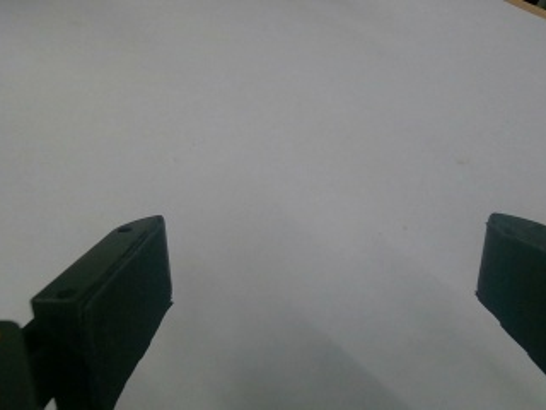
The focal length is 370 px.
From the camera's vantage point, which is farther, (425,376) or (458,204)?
(458,204)

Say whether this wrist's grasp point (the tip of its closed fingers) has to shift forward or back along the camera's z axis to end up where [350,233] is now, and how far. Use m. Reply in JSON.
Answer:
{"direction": "forward", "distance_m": 0.047}

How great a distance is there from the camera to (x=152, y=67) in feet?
0.710

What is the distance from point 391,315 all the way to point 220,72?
0.536 feet

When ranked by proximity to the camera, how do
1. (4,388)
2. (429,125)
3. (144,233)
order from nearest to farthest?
(4,388)
(144,233)
(429,125)

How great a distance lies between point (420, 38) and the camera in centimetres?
27.7

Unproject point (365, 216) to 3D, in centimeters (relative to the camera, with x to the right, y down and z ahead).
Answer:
(4.2, 0.5, 16.5)

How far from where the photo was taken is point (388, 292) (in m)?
0.143

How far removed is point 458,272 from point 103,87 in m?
0.196

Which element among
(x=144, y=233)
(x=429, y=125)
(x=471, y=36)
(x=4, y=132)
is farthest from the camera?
(x=471, y=36)

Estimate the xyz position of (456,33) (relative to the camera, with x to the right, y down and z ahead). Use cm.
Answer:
(14.8, -13.8, 29.0)

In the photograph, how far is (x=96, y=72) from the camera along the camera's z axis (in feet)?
0.682

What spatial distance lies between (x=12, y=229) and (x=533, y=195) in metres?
0.237

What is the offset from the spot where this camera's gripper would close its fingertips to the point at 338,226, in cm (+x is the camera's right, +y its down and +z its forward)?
(1.4, 0.3, 4.8)

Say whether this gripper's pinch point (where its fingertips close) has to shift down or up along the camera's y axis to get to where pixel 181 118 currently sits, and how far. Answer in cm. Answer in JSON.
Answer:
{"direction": "up", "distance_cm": 5.1}

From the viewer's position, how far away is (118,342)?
0.070 metres

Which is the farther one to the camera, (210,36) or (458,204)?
(210,36)

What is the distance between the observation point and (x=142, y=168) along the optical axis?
0.169 meters

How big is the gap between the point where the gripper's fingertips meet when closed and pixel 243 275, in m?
0.044

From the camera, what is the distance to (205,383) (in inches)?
4.63

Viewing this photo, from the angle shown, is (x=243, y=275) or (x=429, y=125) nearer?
(x=243, y=275)

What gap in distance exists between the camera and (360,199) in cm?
17.1

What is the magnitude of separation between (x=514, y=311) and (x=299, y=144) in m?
0.129

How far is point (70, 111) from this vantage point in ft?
0.611

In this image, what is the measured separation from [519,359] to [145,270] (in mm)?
136

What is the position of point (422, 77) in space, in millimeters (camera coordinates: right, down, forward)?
(100, -85, 242)

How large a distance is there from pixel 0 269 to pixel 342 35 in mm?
245
